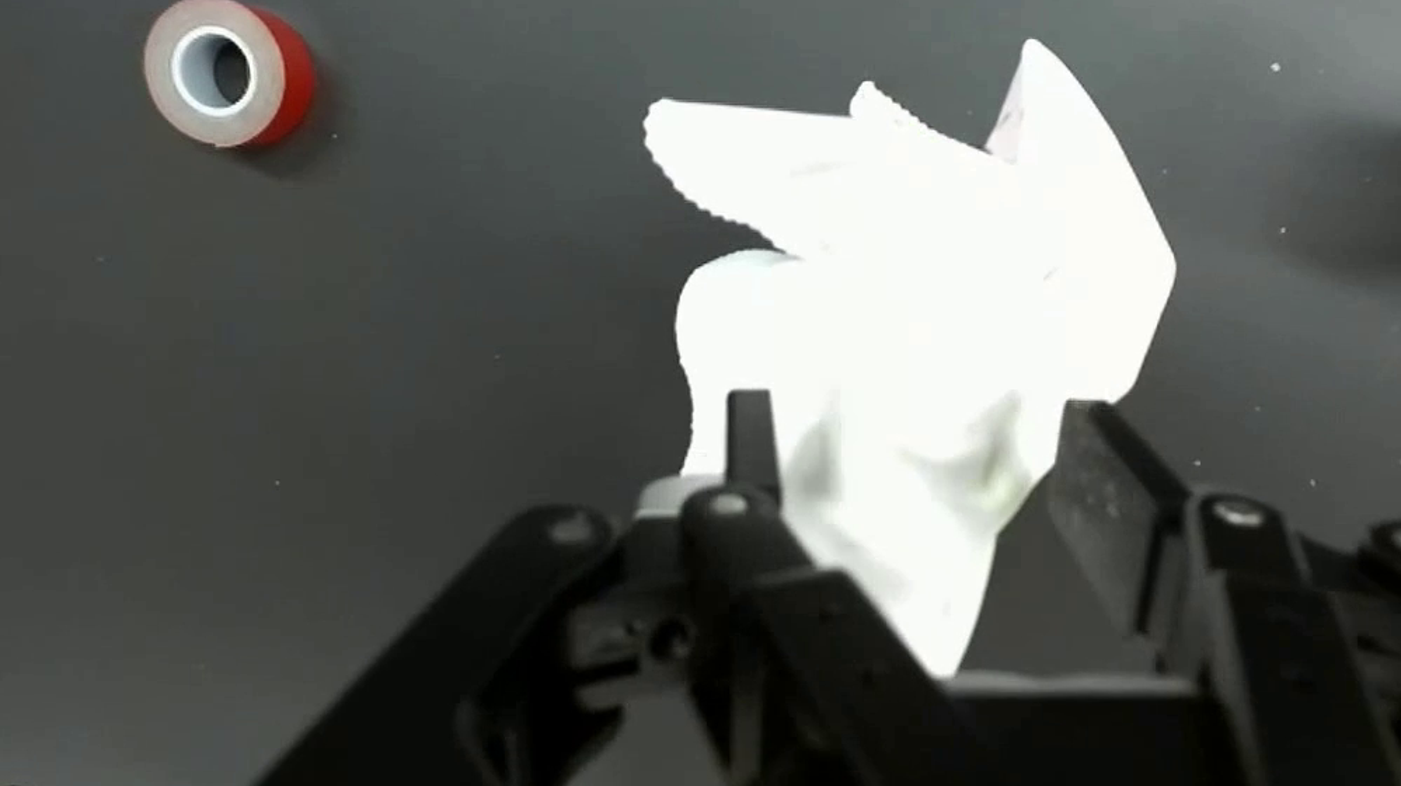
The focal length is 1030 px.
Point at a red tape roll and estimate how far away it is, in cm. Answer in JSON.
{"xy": [208, 27], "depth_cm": 36.9}
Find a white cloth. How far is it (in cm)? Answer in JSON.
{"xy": [957, 324], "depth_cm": 17.7}
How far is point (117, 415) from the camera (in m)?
0.430
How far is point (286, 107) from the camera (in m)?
0.378
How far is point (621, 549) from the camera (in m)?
0.122
